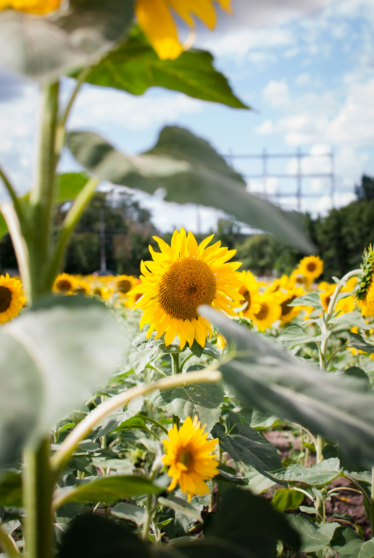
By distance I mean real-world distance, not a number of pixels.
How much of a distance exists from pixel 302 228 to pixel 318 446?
49.2 inches

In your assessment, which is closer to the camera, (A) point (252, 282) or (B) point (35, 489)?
(B) point (35, 489)

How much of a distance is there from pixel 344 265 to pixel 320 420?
87.8ft

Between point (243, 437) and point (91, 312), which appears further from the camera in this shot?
point (243, 437)

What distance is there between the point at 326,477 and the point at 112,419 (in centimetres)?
61

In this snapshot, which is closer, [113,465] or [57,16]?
[57,16]

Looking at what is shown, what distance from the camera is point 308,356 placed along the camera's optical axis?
2.50m

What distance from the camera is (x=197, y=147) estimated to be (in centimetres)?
49

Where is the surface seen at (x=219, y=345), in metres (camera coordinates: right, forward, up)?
(0.11, 1.28, -0.22)

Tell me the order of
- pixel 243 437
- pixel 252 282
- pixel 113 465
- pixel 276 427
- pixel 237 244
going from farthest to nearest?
pixel 237 244
pixel 276 427
pixel 252 282
pixel 243 437
pixel 113 465

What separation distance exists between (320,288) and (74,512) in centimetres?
327

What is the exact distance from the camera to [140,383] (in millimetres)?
1618

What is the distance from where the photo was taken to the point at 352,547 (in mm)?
1079

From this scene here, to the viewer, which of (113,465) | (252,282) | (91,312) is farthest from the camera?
(252,282)

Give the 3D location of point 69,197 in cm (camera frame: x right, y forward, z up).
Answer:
(-19, 63, 13)

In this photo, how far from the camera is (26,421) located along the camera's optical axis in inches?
11.6

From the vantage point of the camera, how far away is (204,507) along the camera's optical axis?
1489mm

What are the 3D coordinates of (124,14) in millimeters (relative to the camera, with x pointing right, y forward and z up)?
(-64, 395, 269)

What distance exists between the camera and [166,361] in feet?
7.09

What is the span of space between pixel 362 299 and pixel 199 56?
1267 mm

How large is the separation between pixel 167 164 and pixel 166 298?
2.63ft

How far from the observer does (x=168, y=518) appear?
3.54ft

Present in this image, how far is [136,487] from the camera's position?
20.1 inches
